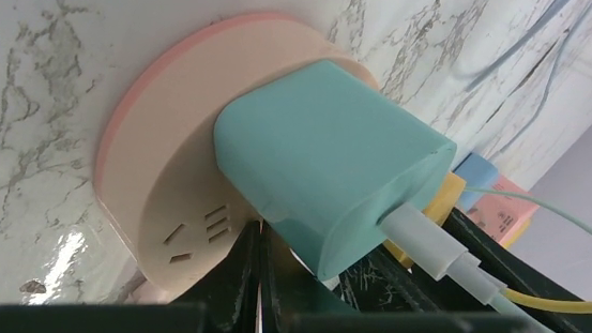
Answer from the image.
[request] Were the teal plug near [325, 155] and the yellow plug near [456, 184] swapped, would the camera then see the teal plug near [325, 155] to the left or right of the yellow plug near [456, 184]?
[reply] right
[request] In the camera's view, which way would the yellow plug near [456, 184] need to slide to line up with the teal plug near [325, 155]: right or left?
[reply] left
